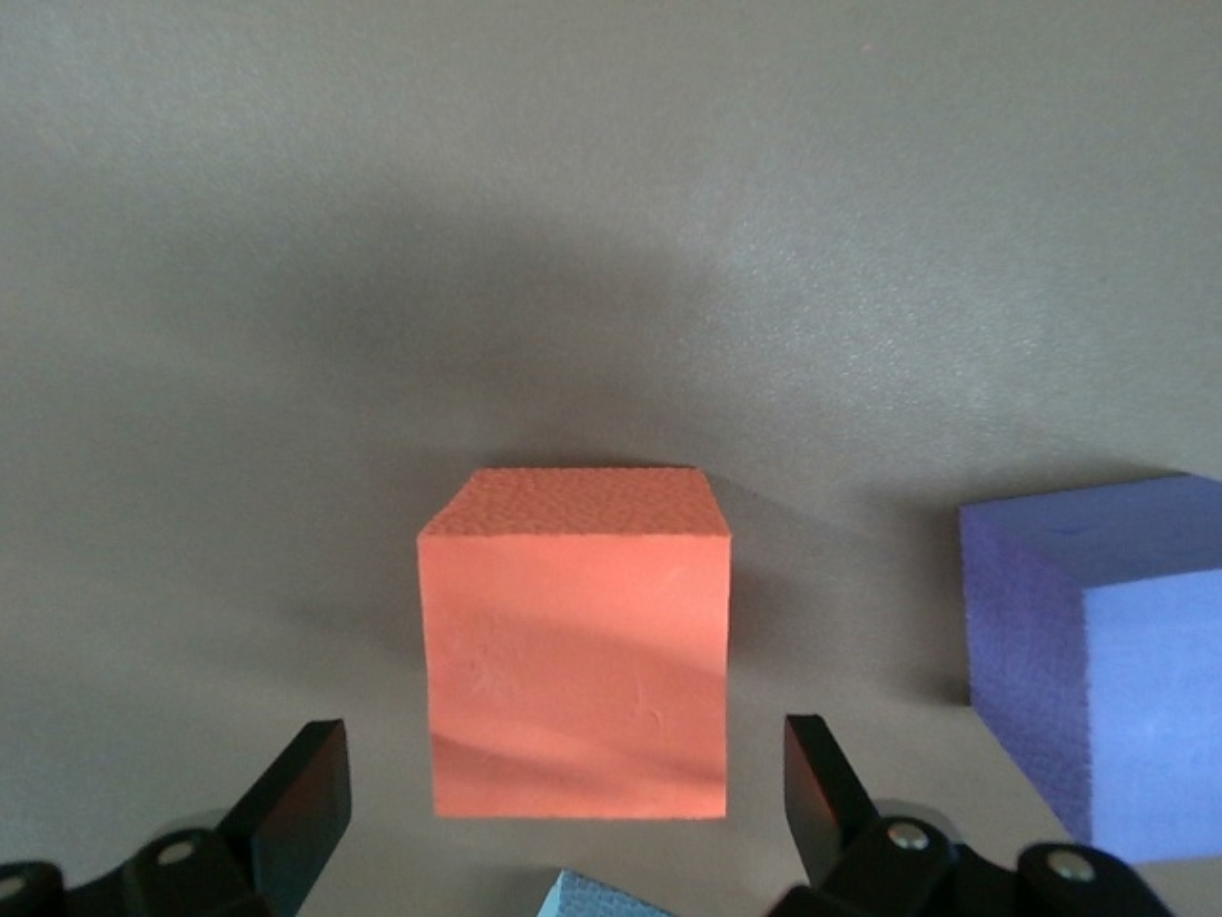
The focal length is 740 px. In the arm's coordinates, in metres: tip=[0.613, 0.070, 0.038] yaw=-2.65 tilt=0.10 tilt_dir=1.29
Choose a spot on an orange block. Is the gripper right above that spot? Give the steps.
Orange block: pixel (575, 652)
Where the gripper would land: (567, 730)
Error right in the image ≈ 0.005 m
Error up in the image ≈ 0.030 m
Image right, in the arm's axes = (cos(yaw), sin(yaw)) = (cos(-2.65), sin(-2.65)) = (-0.882, -0.472)
Image up, in the arm's axes = (-sin(yaw), cos(yaw)) = (0.472, -0.882)
Move = error right · image right + error up · image up = 0.005 · (-0.882, -0.472) + 0.030 · (0.472, -0.882) = (0.010, -0.029) m
Target = tip + move = (0.613, 0.070) + (0.010, -0.029) = (0.623, 0.041) m
Distance to move = √(0.010² + (-0.029)²) = 0.031 m
Lined up (within 0.02 m)? 0.031 ≥ 0.02, so no
